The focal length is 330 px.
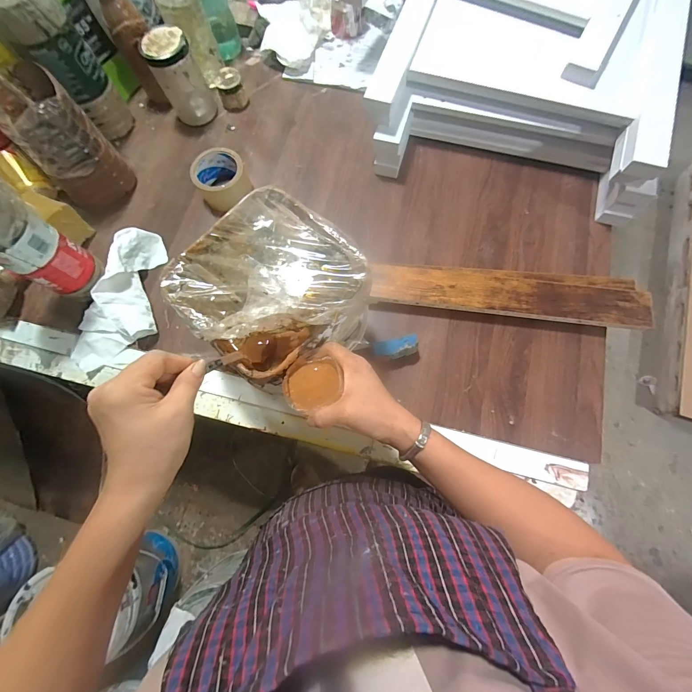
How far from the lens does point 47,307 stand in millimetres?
588

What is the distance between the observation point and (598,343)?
0.54 meters

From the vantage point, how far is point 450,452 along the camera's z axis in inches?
12.96

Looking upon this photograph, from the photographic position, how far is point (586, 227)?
23.75 inches

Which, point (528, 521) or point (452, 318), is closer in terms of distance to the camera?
point (528, 521)

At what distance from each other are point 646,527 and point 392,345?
1580mm

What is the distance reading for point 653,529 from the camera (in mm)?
1319

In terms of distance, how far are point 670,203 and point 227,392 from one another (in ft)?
7.87

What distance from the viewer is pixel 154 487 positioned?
25.1 cm

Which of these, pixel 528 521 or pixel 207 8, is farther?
pixel 207 8

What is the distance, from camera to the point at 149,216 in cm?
64.0

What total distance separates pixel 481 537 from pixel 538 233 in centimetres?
55.4

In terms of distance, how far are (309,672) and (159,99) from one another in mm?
980

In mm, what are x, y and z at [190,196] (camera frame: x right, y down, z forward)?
(-314, -301, 660)

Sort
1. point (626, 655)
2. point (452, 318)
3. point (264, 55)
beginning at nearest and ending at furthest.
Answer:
1. point (626, 655)
2. point (452, 318)
3. point (264, 55)

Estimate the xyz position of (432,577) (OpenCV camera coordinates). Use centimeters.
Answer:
(5.5, 14.8, 20.9)

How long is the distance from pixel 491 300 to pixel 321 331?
31.2 cm

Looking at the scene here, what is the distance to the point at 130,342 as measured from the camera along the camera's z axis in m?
0.57

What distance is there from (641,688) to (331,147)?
0.78 meters

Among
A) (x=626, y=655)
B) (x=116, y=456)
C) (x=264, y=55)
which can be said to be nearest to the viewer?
(x=626, y=655)

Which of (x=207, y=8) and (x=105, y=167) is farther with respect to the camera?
(x=207, y=8)

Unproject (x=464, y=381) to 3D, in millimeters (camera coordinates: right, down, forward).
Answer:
(193, 58, 532)

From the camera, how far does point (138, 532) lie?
0.818 ft
